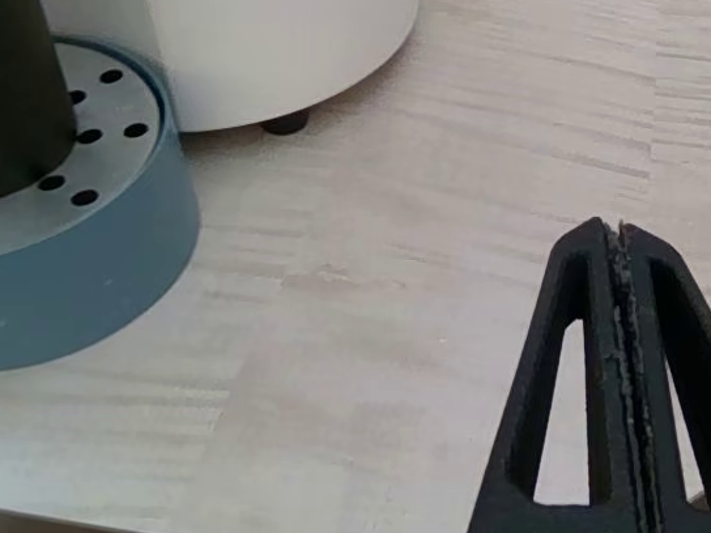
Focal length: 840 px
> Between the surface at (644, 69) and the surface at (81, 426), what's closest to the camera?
surface at (81, 426)
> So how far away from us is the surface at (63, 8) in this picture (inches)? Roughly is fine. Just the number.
13
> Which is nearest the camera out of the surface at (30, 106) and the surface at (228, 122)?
surface at (30, 106)
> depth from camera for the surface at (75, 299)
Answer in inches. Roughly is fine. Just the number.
11
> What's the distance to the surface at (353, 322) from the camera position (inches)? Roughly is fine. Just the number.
12
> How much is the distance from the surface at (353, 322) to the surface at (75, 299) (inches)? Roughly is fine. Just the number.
3
